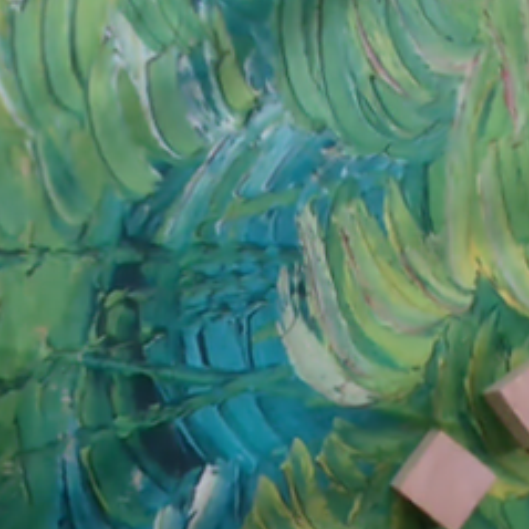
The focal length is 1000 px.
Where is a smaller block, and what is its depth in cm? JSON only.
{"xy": [443, 479], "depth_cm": 27.1}
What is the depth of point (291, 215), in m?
0.288
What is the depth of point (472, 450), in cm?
29.1
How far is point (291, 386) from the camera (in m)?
0.284
